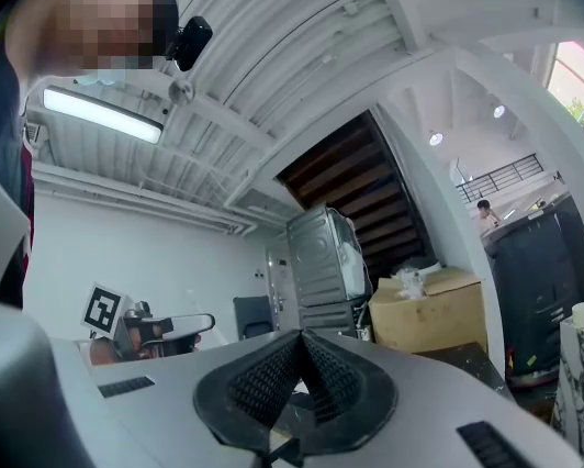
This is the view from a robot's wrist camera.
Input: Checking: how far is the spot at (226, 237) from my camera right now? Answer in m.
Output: About 2.78 m from the camera.
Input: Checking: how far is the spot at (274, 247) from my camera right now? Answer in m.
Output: About 3.41 m from the camera.
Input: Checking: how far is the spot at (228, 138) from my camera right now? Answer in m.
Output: About 1.65 m from the camera.
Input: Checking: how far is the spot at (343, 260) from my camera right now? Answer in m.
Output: About 1.24 m from the camera.
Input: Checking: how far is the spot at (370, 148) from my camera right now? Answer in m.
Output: About 1.63 m from the camera.
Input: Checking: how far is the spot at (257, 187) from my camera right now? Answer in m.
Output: About 2.08 m from the camera.
